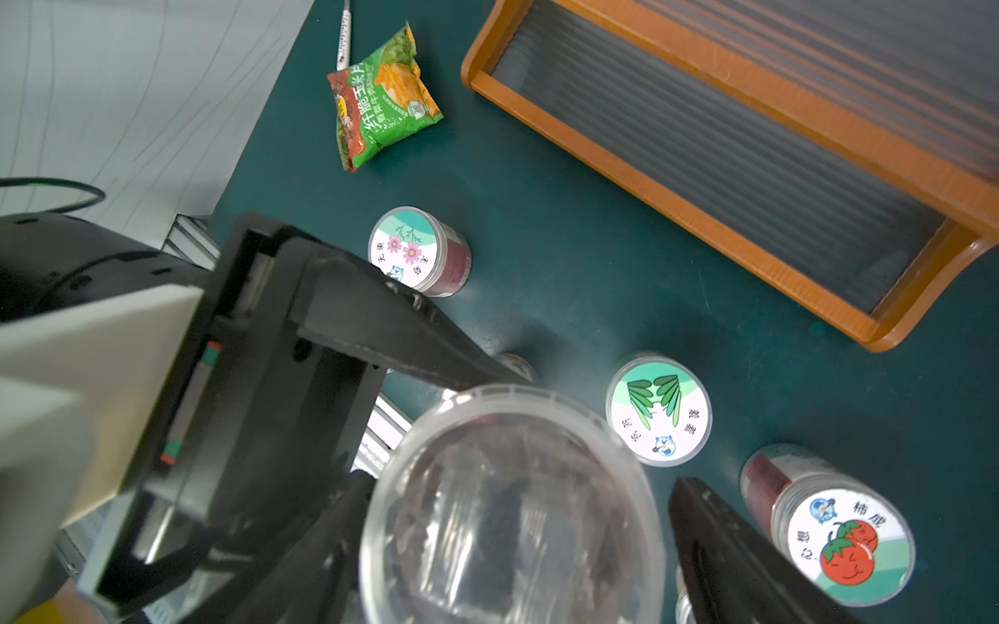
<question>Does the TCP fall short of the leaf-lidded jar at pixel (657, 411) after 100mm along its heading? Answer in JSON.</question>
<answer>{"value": true}</answer>
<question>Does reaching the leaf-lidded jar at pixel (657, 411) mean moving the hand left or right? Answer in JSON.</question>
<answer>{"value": "right"}</answer>
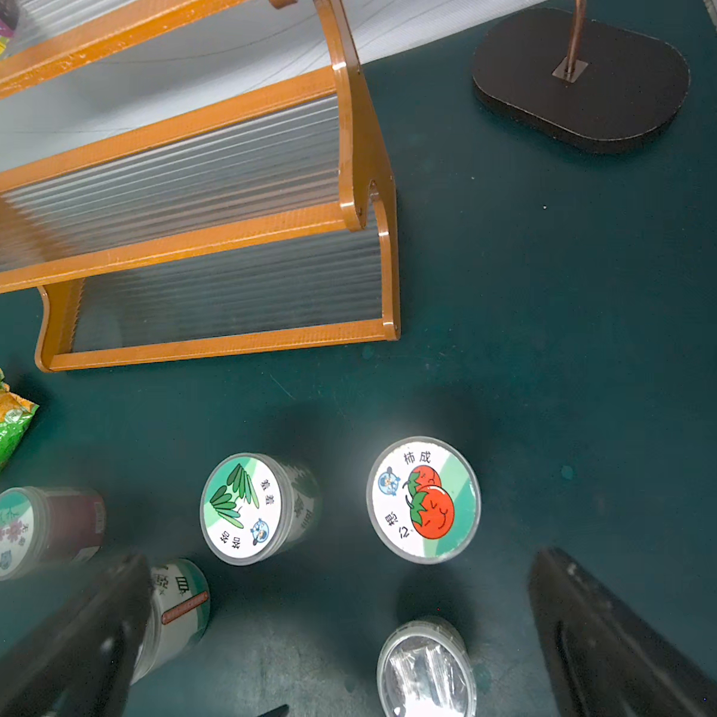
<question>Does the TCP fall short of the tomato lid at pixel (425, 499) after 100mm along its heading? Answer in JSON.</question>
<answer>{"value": true}</answer>
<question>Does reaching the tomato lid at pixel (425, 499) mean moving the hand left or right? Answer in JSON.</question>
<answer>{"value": "right"}</answer>
